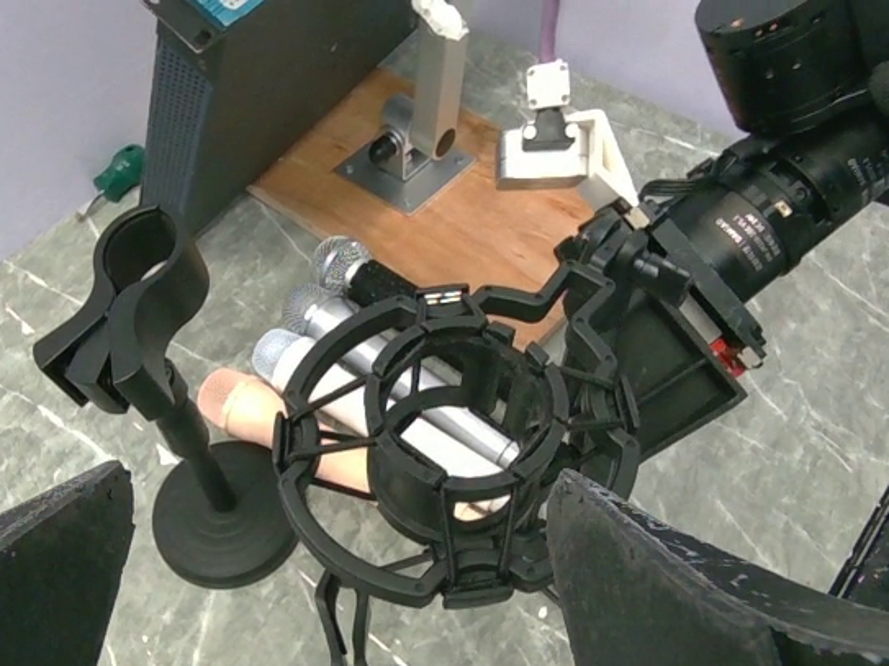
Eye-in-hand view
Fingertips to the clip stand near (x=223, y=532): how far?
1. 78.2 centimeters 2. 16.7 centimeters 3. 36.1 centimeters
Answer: 3
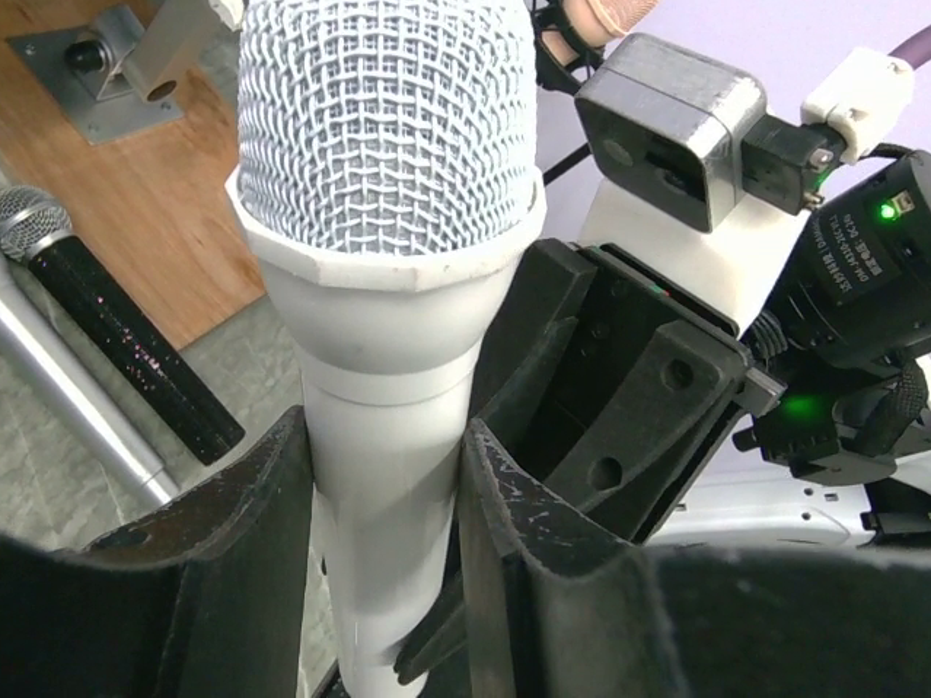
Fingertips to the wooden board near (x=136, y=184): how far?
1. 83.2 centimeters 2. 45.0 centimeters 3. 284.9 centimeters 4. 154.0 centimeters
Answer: 2
